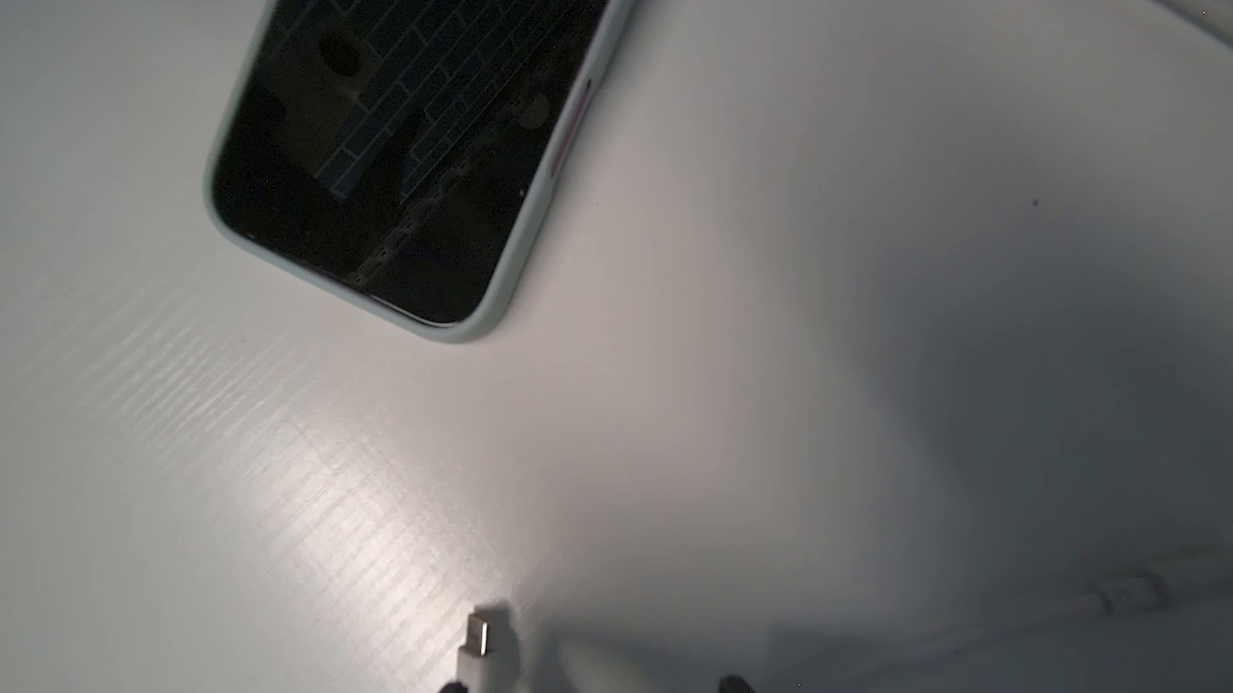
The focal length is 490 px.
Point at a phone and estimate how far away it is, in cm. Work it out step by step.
Location: (417, 86)
Endpoints: (256, 37), (562, 164)
Apparent size = √((562 - 256)² + (164 - 37)²) = 331 px
Actual size ≈ 7.5 cm
Depth = focal length × actual size / apparent size = 490 × 7.5 / 331 = 11.1 cm
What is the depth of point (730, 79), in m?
0.116
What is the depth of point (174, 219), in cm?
12.2
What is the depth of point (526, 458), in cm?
11.6
